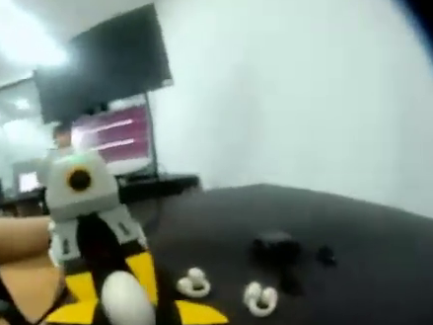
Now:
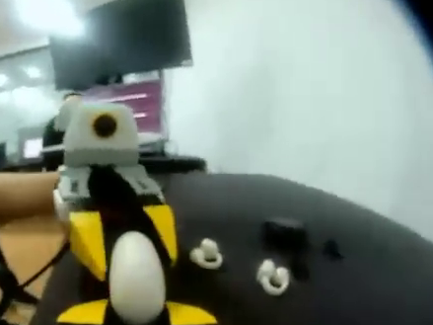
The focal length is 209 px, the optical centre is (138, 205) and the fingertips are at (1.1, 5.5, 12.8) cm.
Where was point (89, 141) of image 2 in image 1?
[67, 197]
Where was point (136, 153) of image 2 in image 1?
[116, 196]
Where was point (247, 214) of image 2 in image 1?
[236, 233]
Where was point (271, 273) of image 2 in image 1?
[258, 294]
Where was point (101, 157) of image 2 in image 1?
[82, 208]
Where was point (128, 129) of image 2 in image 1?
[103, 179]
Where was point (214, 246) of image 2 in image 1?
[201, 274]
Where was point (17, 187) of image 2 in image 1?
[13, 232]
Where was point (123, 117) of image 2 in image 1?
[97, 168]
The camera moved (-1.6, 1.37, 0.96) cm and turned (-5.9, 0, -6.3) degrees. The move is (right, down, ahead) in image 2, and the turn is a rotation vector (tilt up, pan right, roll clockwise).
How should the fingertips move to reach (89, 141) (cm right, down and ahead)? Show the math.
Same point in image 1: (67, 197)
Lens distortion: too large to triangulate
Estimated depth ≈ 18.4 cm
Right of the camera ≈ -4.5 cm
Down from the camera ≈ -6.0 cm
From the fingertips = (right, down, depth) - fingertips = (-4.5, -6.0, 18.4) - (1.1, 5.5, 12.8) = (-5.6, -11.5, 5.6) cm
Between the fingers? no
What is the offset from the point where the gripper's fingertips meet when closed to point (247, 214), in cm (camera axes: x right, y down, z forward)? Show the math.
Same point in image 1: (236, 233)
Lens distortion: too large to triangulate
Estimated depth ≈ 28.3 cm
Right of the camera ≈ 16.3 cm
Down from the camera ≈ 1.3 cm
From the fingertips = (right, down, depth) - fingertips = (16.3, 1.3, 28.3) - (1.1, 5.5, 12.8) = (15.2, -4.2, 15.5) cm
Between the fingers? no
